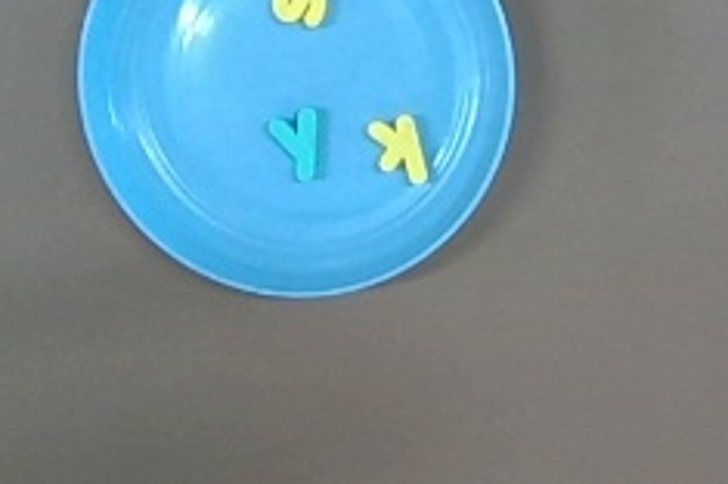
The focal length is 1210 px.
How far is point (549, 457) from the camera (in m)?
0.589
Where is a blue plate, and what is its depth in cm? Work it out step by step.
Pixel: (206, 63)
Edge pixels: (78, 79), (512, 79)
Size in the image = 512 - 78 = 434 px
Real size ~ 19.7 cm
Distance from the camera = focal length * real size / size in the image = 1210 * 19.7 / 434 = 54.9 cm
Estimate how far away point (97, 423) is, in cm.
58.6
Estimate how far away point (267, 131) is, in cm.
56.6
